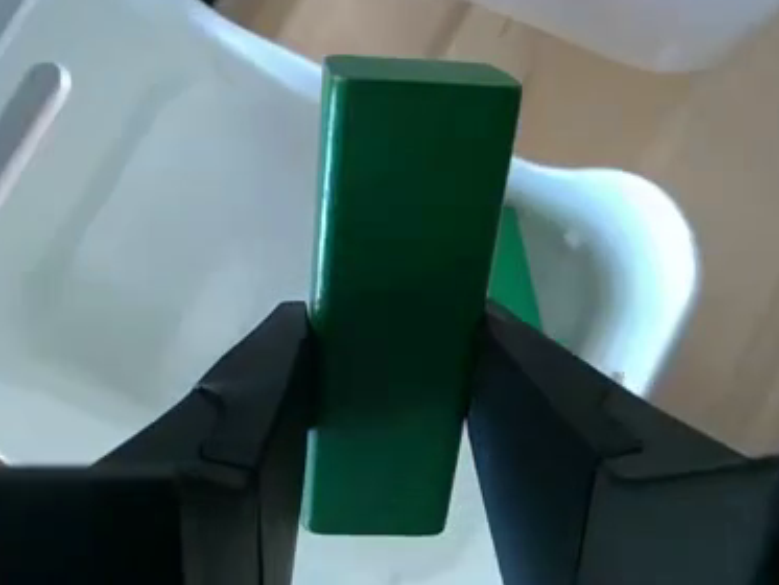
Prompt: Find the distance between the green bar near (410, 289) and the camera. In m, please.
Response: 0.091 m.

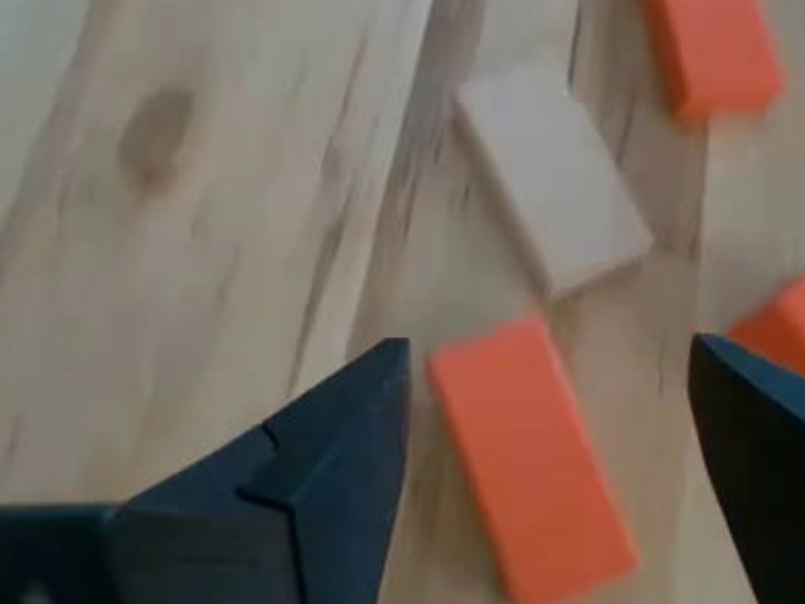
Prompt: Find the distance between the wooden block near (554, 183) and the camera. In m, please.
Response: 0.177 m.

